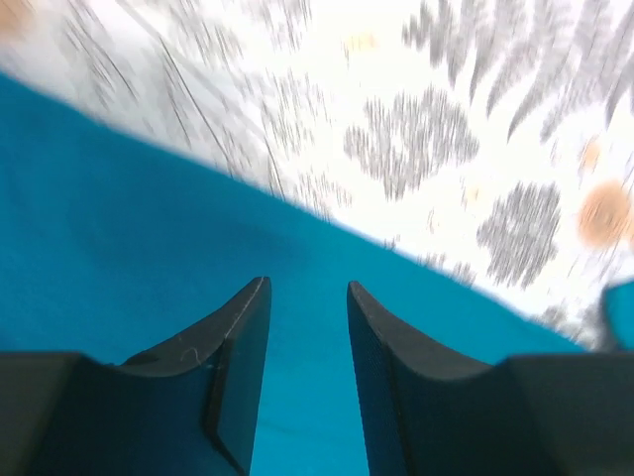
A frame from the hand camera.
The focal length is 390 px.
Looking down the gripper's axis, how far ahead of the tips is the teal cloth @ (129, 240), in inches? A rough figure will do.
1 in
How far to the left or right of where the gripper is pointing is the teal cloth @ (129, 240), in inches? A rough figure will do.
left by 3 in
